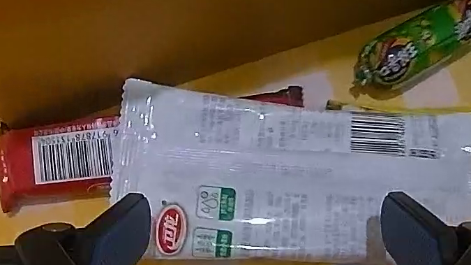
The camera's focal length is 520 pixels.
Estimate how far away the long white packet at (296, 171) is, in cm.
18.0
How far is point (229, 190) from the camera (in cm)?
17.0
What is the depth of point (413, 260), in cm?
11.4
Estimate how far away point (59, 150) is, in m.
0.177
